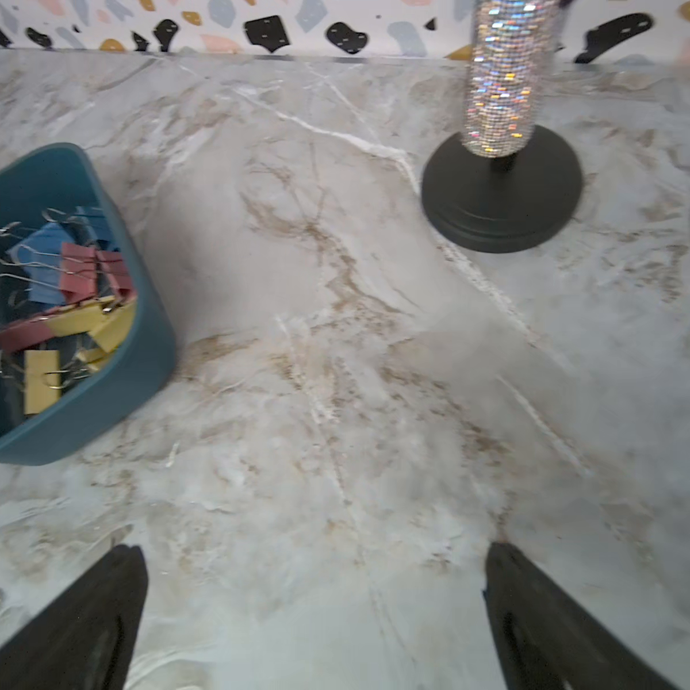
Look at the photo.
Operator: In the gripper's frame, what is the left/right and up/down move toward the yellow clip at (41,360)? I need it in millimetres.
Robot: left 222 mm / down 63 mm
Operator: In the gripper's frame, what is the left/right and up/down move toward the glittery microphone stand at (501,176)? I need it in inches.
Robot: right 5.2 in / up 2.5 in
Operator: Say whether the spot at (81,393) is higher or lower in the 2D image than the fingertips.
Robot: higher
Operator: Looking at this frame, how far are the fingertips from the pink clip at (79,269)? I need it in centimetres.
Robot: 32.1 cm
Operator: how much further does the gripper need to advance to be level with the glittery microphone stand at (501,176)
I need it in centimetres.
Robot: 23.8 cm
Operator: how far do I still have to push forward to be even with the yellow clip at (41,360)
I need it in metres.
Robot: 0.207 m
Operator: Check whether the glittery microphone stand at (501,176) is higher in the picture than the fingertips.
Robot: yes
